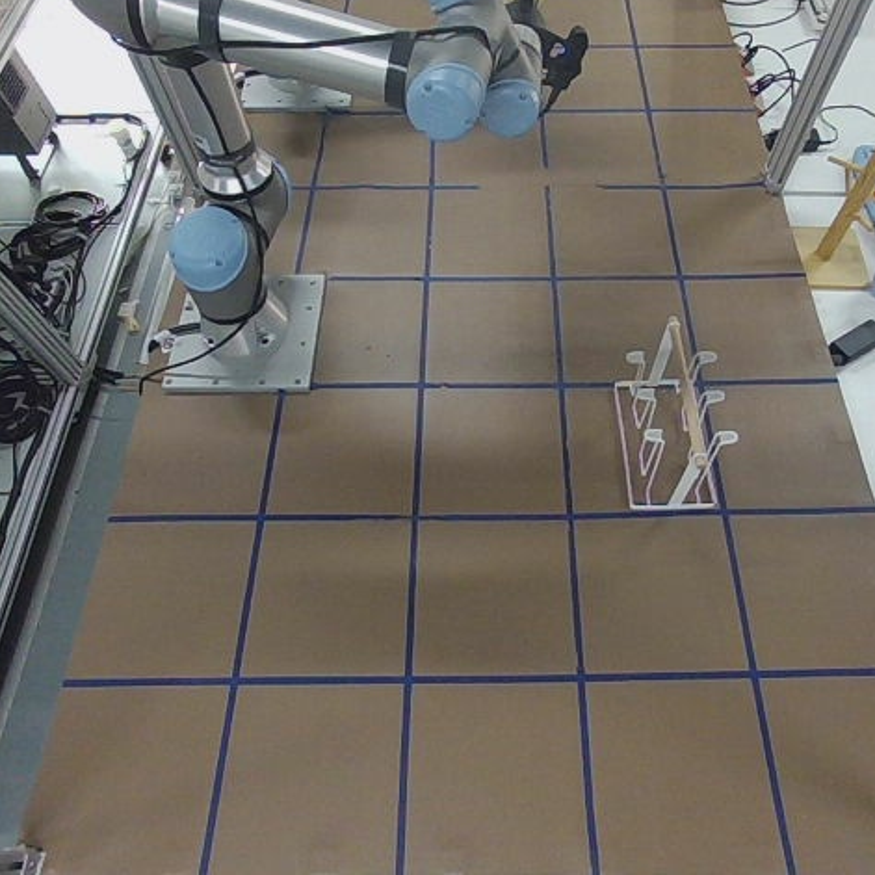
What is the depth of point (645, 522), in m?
1.054
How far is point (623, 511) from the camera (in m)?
1.065
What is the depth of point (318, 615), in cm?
98.8
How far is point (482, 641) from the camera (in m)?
0.968
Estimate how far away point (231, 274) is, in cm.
103.8
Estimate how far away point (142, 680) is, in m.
0.946
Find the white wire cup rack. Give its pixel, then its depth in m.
(664, 417), 1.147 m
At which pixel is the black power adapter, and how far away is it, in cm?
(849, 346), 128.3 cm
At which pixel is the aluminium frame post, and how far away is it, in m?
(835, 56), 1.149 m
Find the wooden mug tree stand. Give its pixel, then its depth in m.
(836, 257), 1.400 m
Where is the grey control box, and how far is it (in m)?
(21, 114), 2.213 m
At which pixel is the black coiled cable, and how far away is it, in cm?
(4, 405), 199.0 cm
